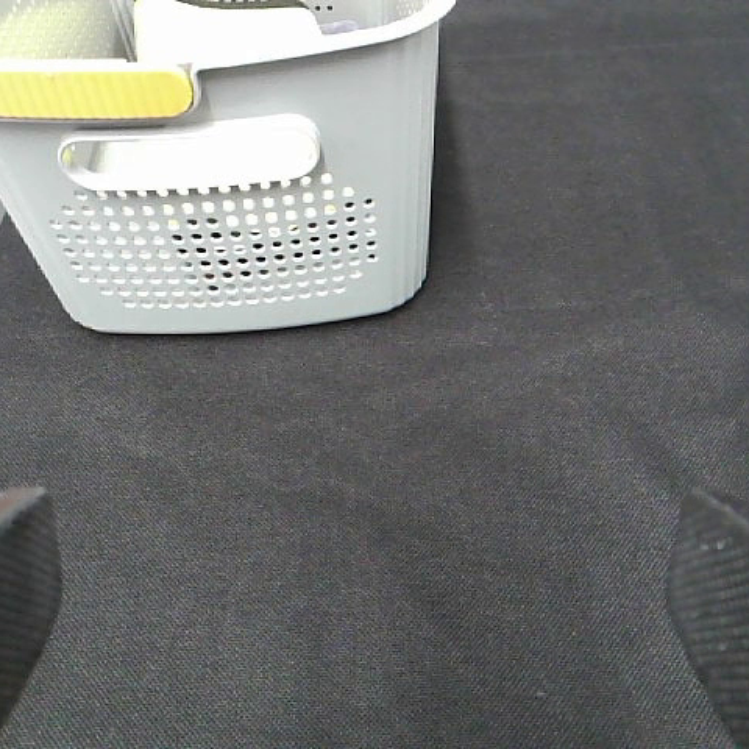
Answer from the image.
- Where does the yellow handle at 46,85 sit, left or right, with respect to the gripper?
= left
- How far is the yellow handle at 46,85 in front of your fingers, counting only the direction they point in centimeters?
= 23.8
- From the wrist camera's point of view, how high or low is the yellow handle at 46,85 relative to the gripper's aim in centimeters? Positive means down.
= -5.7
